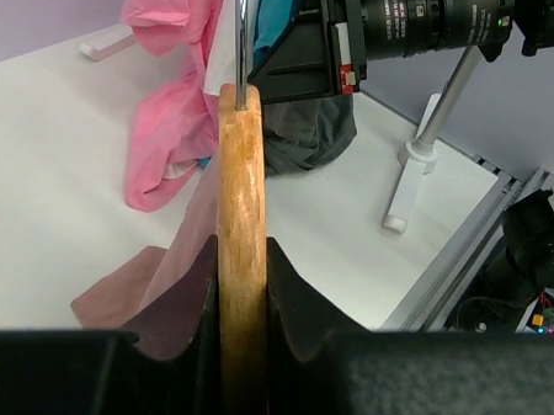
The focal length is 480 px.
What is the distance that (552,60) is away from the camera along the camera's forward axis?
752 millimetres

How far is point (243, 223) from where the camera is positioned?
104mm

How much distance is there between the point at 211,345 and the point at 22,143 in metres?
0.657

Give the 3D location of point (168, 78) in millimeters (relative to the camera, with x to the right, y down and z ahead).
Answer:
(-186, -220, 801)

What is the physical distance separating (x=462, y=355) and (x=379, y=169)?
0.745 meters

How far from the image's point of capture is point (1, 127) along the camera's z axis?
0.651 metres

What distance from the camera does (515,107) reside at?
32.38 inches

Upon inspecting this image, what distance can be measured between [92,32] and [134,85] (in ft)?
0.568

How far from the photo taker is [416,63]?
896 millimetres

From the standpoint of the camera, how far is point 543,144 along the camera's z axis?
82.4cm

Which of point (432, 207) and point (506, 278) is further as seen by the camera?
point (432, 207)

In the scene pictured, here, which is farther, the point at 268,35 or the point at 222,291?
the point at 268,35

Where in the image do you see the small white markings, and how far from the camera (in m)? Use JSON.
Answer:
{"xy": [399, 9], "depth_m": 0.333}

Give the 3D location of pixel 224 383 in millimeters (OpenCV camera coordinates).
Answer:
(-11, 37, 101)

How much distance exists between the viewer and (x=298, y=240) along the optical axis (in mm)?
632

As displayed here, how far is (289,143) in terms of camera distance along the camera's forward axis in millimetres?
694

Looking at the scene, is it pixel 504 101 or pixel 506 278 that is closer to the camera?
pixel 506 278

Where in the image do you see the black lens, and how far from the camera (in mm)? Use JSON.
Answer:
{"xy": [459, 5], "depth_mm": 329}

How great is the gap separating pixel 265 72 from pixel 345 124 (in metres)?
0.451
